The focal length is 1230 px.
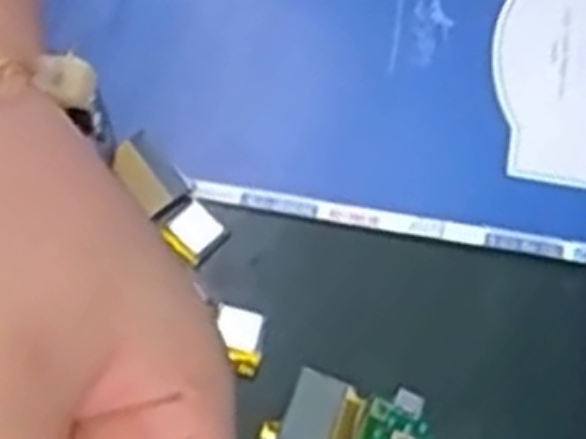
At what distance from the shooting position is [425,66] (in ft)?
1.186

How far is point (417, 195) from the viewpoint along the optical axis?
346 millimetres

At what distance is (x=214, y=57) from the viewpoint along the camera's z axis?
0.358 m

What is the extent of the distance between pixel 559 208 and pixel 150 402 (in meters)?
0.149

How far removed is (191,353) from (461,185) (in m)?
0.121

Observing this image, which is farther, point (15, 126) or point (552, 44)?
point (552, 44)

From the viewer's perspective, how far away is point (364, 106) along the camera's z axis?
35.5 centimetres

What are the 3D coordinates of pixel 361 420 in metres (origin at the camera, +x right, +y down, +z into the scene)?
(0.018, 0.053, 0.327)

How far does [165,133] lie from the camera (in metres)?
0.346

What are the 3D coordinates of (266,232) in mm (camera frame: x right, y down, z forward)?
(-7, 4, 343)

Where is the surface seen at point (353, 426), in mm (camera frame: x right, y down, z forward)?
(16, 55, 326)

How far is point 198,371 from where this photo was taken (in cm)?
25.5

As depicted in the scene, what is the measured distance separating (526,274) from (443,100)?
0.055 meters

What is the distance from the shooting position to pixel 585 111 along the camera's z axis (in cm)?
36.2

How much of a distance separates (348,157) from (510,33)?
0.063m

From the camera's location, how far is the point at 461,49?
0.364 m

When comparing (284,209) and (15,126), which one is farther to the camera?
(284,209)

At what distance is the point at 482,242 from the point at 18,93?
0.145 meters

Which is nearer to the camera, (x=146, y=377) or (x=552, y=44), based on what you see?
(x=146, y=377)

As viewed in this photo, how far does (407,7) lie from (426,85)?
0.024m

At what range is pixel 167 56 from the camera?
1.170 ft
